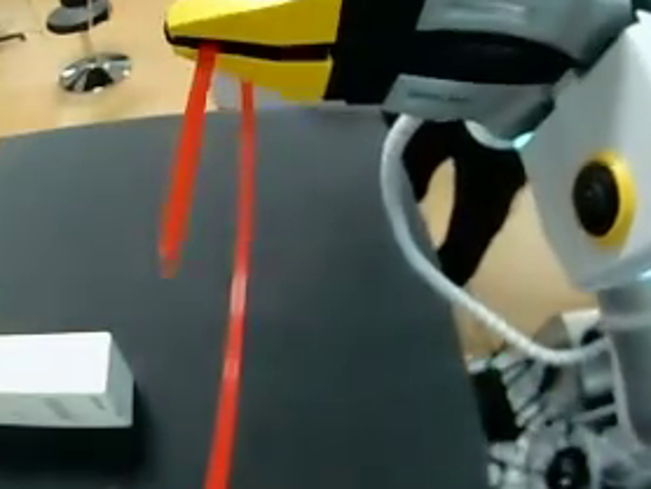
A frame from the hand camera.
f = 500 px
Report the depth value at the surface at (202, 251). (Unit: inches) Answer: around 25.0 in
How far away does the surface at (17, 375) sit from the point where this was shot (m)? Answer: around 0.388 m
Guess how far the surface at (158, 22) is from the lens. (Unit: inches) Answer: around 101.1 in
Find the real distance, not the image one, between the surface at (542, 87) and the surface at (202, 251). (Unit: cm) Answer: around 54.1 cm
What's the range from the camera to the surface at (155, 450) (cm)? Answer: around 47.0 cm
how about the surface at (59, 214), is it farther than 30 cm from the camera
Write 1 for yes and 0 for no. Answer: 1
